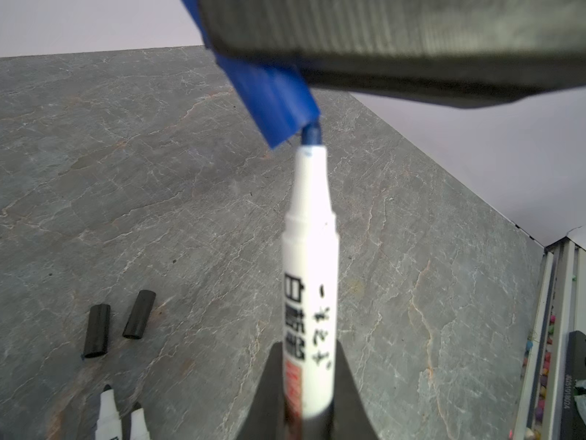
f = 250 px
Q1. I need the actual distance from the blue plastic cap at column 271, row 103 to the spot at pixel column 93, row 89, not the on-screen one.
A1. roughly 429 mm

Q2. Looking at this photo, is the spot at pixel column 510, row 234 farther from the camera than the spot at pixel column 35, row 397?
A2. yes

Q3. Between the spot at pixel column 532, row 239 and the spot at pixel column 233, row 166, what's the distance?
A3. roughly 556 mm

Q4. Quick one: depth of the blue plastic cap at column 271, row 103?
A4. roughly 51 mm

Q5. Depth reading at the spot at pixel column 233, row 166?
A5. roughly 337 mm

